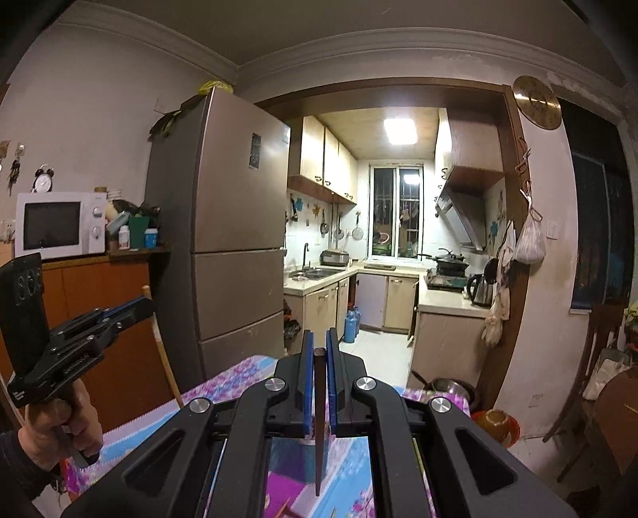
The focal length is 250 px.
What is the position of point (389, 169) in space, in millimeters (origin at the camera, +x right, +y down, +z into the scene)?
(1035, -1464, 3231)

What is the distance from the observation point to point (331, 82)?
3.883ft

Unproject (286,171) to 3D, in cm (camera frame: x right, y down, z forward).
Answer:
(-16.7, -53.0, 122.9)

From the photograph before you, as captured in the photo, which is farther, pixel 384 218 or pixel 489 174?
pixel 384 218

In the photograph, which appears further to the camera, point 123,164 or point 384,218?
point 384,218

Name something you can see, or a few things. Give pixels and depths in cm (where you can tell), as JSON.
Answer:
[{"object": "flowery tablecloth", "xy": [223, 387], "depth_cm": 64.9}, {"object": "darker chopstick", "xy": [319, 422]}]

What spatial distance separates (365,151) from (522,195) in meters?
2.383

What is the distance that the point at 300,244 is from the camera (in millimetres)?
2749

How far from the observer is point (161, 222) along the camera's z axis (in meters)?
0.961

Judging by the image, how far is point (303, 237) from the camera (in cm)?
280.9

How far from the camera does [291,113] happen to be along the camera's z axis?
150.6 centimetres

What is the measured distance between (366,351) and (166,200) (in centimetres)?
228.3

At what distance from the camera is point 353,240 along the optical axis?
136.18 inches

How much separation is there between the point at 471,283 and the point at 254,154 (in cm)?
153.8

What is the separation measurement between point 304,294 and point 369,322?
5.225ft

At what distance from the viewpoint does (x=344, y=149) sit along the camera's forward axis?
106.88 inches

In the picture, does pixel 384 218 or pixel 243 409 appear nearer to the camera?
pixel 243 409

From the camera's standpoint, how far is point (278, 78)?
1320mm
